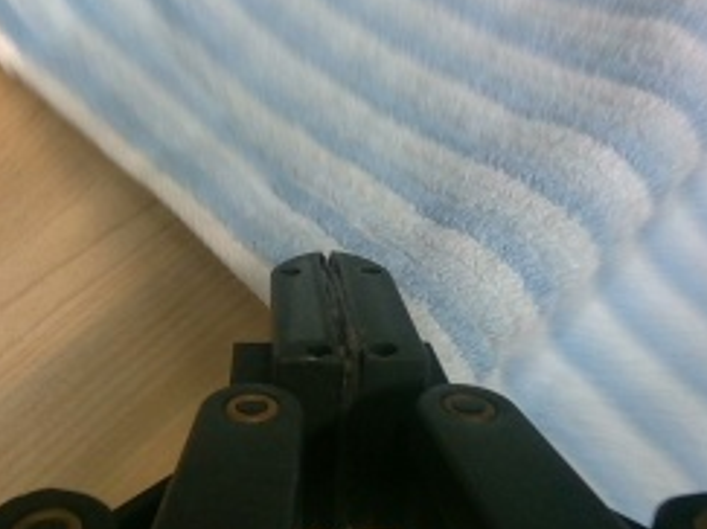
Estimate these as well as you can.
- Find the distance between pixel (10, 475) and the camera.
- ~0.141 m
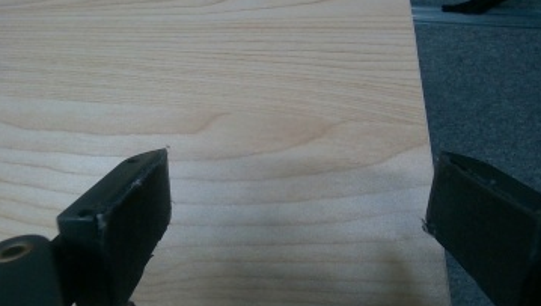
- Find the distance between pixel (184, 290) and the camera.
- ~0.114 m
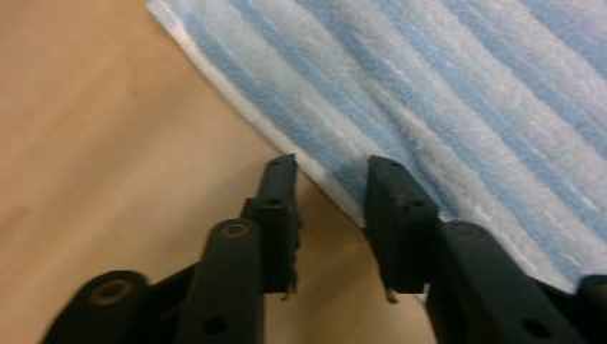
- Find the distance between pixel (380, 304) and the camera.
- ~0.114 m
